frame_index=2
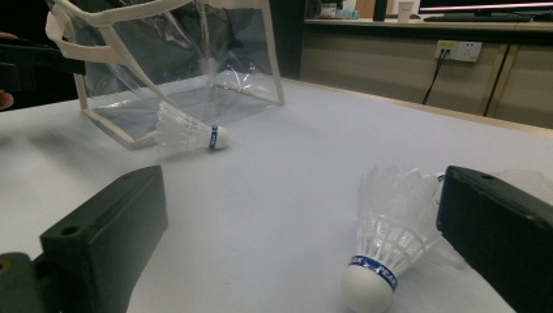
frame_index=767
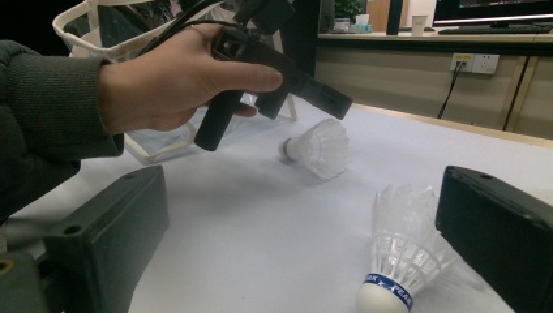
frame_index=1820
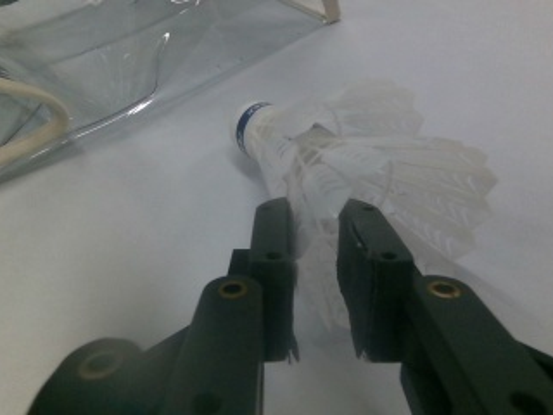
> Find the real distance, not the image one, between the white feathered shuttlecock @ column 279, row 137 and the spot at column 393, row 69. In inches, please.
4.6
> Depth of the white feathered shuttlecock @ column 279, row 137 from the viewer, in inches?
5.0
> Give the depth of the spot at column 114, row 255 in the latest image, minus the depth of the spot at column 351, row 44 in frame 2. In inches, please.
-53.6
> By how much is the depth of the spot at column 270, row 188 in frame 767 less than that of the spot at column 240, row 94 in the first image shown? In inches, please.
8.5
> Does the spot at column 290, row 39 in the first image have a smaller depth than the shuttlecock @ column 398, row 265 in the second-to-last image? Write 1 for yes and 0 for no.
0
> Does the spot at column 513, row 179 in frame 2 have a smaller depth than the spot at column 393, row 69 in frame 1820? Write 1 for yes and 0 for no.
1
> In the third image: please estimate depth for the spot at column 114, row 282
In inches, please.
5.8
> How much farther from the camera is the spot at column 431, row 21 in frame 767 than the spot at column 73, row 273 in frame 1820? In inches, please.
55.2
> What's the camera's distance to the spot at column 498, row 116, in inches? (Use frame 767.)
49.0
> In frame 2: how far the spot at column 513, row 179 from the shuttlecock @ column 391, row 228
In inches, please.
3.4
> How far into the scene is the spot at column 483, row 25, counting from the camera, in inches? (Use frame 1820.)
8.7
